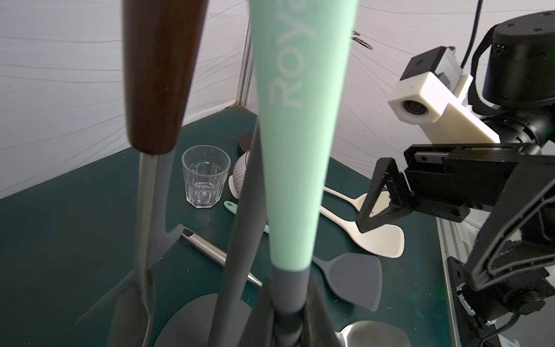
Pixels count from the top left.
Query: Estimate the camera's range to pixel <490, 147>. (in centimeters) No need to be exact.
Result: about 17 centimeters
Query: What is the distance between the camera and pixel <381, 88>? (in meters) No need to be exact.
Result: about 0.59 meters
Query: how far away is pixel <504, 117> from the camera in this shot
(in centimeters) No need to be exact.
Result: about 19 centimeters
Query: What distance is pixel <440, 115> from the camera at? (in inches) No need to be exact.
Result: about 6 inches
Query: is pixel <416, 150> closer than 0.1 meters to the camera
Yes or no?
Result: no
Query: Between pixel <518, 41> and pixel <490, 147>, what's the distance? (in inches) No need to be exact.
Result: about 3 inches
